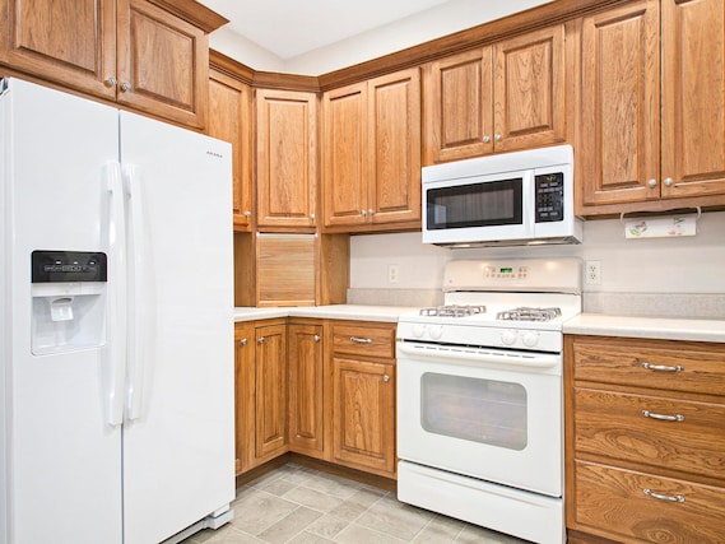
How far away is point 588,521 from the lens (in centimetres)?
174

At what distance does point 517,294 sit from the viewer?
2399mm

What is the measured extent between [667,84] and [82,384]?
2584 mm

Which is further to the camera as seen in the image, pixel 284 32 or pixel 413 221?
pixel 284 32

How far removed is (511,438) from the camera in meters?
1.89

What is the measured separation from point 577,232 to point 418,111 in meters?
1.10

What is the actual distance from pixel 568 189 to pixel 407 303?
1.24 m

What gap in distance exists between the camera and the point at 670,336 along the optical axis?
1.58 meters

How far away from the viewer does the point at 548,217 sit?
205 cm

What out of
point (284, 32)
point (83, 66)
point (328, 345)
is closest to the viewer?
point (83, 66)

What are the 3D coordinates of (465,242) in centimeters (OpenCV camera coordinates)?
(56, -16, 237)

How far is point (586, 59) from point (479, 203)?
2.67 feet

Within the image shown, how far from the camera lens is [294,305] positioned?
2.86m

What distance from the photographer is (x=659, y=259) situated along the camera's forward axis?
2117mm

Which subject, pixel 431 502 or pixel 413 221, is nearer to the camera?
pixel 431 502

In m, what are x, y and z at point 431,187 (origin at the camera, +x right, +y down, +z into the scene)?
(0.38, -0.46, 2.41)

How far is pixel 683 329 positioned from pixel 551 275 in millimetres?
777

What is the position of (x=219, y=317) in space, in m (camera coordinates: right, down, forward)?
(-0.64, 0.21, 2.01)

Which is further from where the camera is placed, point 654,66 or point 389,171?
point 389,171

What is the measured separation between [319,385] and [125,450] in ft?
3.54

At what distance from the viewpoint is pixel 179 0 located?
2.03m

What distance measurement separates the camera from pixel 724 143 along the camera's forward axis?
5.78ft

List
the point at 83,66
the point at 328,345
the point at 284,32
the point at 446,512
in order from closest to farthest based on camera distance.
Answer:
the point at 83,66 → the point at 446,512 → the point at 328,345 → the point at 284,32
